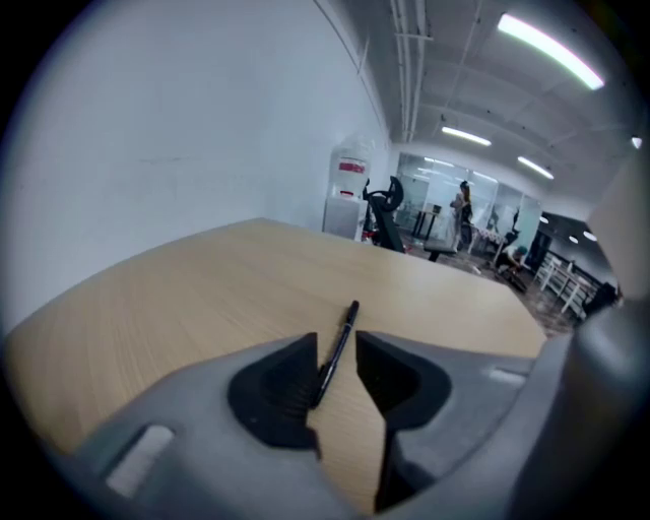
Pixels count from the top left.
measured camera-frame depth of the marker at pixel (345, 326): 0.18 m
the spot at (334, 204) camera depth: 1.14 m
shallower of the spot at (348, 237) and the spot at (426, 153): the spot at (348, 237)
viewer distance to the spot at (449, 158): 3.17 m
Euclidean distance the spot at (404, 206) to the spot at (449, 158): 1.92 m
